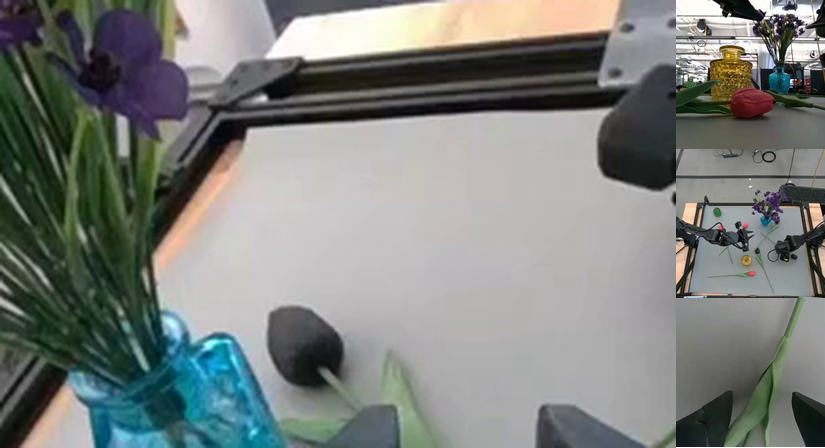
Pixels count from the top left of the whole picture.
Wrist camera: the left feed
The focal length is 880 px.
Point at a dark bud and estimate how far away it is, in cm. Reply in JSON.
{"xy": [304, 341], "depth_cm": 43.9}
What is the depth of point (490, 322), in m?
0.443
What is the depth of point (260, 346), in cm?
48.2
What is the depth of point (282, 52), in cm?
72.6
